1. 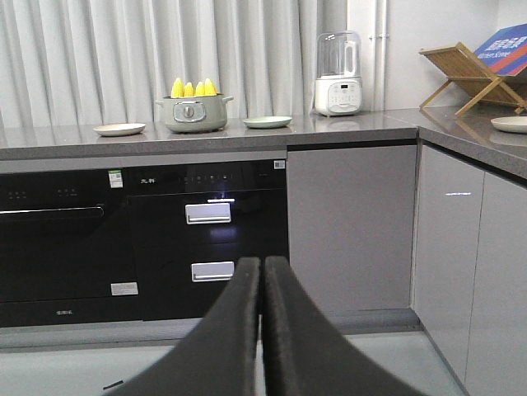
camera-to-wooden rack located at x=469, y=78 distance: 1.67 metres
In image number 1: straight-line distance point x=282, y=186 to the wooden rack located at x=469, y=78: 0.89 metres
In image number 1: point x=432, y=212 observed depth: 1.34 metres
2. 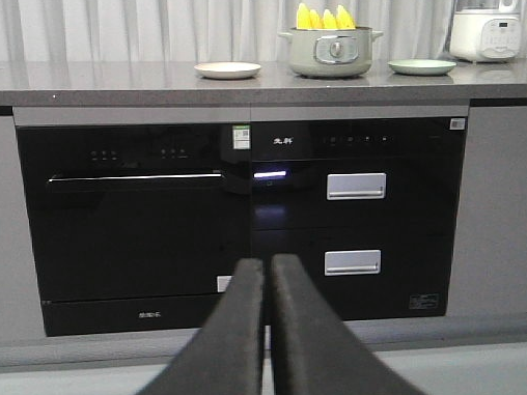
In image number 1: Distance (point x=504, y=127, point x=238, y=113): 1.18 metres
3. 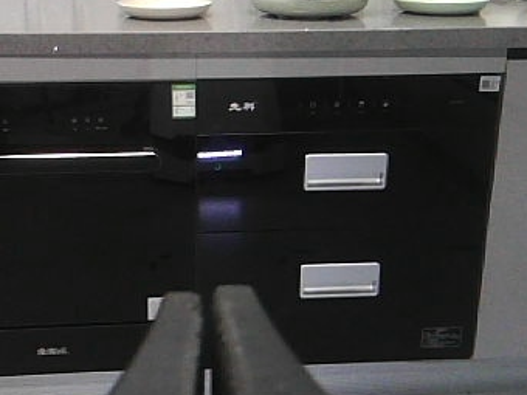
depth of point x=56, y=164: 1.41 metres
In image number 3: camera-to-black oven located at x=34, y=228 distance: 1.45 metres
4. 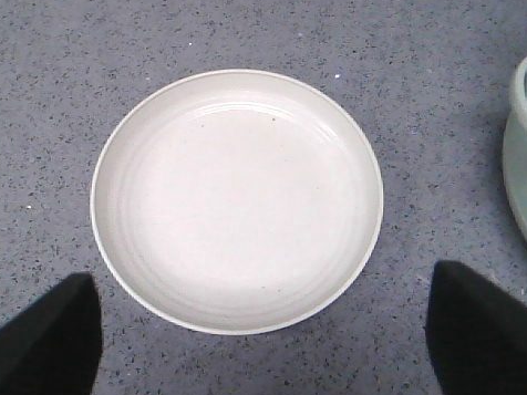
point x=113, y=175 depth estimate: 0.38 metres
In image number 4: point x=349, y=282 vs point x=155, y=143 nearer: point x=349, y=282
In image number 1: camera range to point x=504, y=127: 1.17 metres
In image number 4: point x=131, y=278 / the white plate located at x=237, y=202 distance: 0.09 metres
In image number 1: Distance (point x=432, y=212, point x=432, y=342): 0.52 metres
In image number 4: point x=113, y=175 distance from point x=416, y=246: 0.21 metres
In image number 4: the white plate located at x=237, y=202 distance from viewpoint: 0.38 metres
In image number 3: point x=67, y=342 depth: 1.56 metres
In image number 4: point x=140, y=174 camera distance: 0.39 metres
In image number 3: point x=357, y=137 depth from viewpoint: 1.48 metres
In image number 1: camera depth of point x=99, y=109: 2.02 metres
